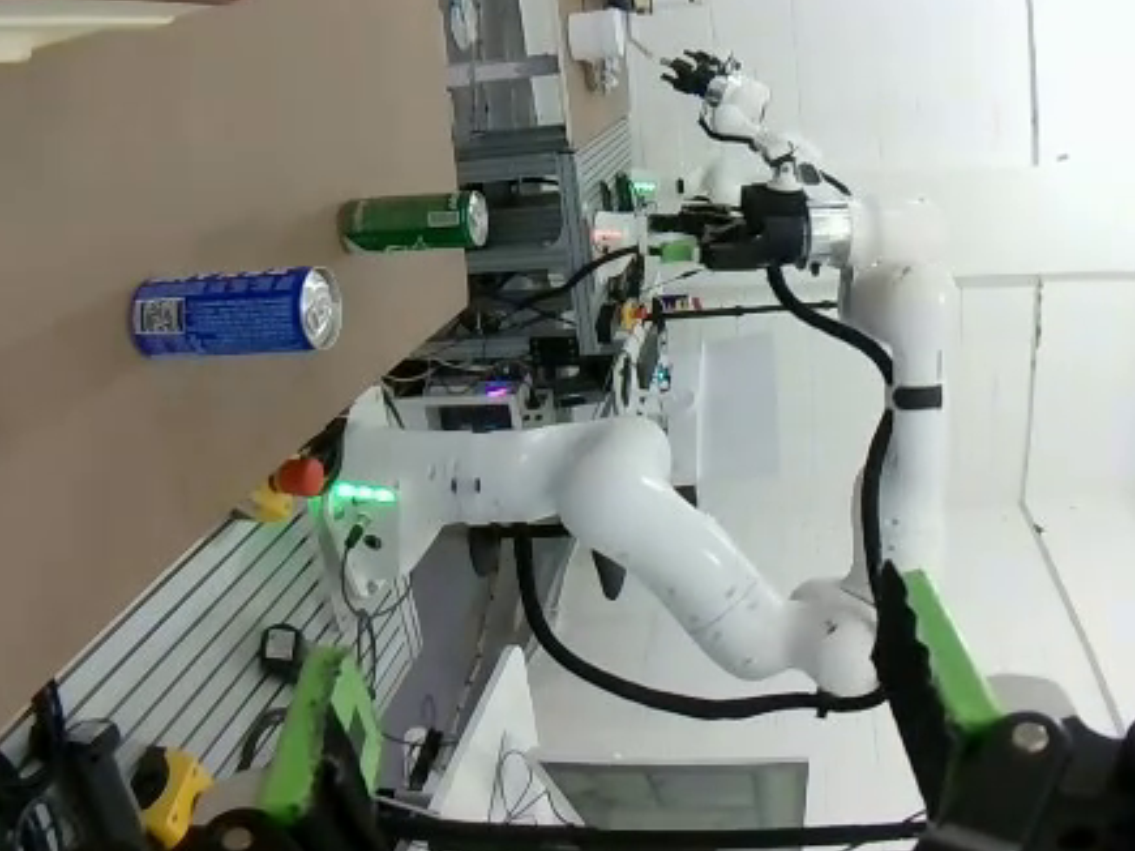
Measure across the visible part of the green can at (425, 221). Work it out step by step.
Physical size ~ 13.8 cm
Opposite edges: (340, 224), (486, 219)
Size in pixels = sqrt((486 - 340)**2 + (224 - 219)**2) = 146 px
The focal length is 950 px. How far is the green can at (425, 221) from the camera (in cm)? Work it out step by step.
Depth = focal length * physical size / size in pixels = 950 * 13.8 / 146 = 89.8 cm
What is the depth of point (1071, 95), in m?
3.745
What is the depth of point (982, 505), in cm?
448.3
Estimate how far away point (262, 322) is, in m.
0.547
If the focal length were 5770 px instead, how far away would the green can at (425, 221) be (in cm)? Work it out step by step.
Depth = focal length * physical size / size in pixels = 5770 * 13.8 / 146 = 545.4 cm
